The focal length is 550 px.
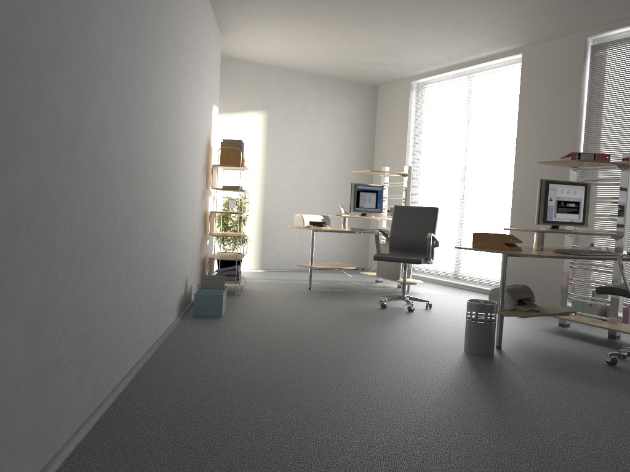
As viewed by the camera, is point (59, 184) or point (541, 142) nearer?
point (59, 184)

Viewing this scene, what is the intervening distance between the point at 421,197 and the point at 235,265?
119 inches

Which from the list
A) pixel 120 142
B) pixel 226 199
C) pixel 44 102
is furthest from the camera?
pixel 226 199

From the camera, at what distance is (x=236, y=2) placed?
5.48m

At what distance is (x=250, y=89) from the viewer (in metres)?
7.74

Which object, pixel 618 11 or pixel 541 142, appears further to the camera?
pixel 541 142

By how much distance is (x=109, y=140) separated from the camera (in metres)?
2.47

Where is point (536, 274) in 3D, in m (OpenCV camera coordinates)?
(2.54, 0.44, 6.25)

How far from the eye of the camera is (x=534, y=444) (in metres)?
2.38

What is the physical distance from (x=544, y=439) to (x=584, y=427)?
31 cm

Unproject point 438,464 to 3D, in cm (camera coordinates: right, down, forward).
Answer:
(49, 90, 215)

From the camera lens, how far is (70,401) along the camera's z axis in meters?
2.14

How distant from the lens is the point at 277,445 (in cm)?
225

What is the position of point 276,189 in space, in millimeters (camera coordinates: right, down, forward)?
(-568, -686, 8060)

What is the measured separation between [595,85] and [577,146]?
2.14 ft

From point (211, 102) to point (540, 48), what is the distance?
12.4ft

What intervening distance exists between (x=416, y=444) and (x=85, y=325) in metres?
1.48

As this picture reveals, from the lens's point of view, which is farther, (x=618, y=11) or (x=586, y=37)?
(x=586, y=37)

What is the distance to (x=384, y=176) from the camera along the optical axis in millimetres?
7301

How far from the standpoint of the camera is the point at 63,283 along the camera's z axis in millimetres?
2006

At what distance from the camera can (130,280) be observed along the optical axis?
2.95 metres

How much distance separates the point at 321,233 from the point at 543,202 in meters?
4.40

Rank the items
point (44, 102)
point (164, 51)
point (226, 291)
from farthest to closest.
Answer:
point (226, 291) → point (164, 51) → point (44, 102)
